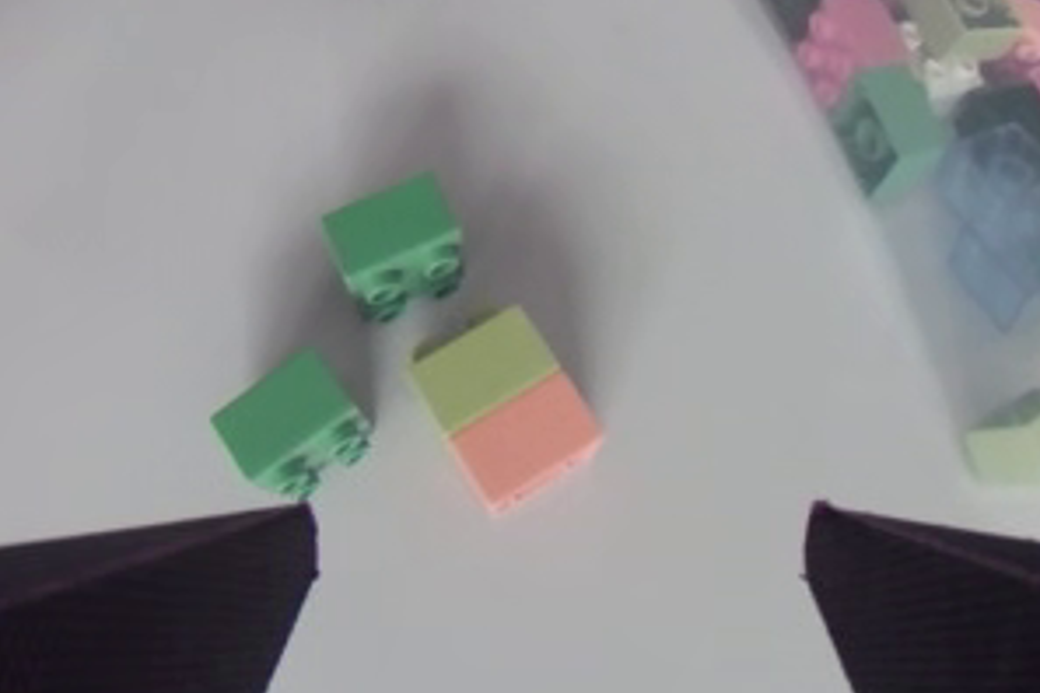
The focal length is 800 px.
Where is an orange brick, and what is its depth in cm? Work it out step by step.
Location: (537, 435)
Opposite edges: (469, 479), (586, 408)
Size in the image = √((586 - 469)² + (479 - 408)²) = 137 px
Physical size ≈ 3.1 cm
Depth = focal length · physical size / size in the image = 800 · 3.1 / 137 = 18.1 cm
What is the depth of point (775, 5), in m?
0.255
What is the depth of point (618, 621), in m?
0.197
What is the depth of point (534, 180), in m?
0.235
